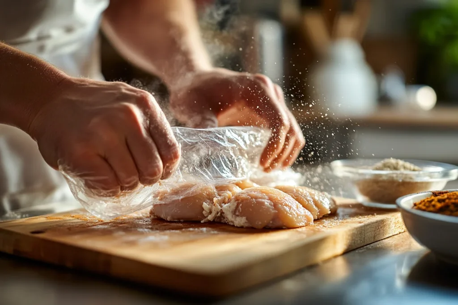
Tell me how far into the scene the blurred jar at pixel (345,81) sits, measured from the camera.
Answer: The depth is 180.8cm.
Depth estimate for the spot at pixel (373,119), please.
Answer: 169.4cm, roughly.
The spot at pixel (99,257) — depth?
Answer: Its depth is about 65.8cm.
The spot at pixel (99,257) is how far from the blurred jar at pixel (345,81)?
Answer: Around 123.9cm, point to point.
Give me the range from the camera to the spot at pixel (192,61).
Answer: Around 95.1cm.
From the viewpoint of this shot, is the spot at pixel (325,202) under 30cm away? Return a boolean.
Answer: False
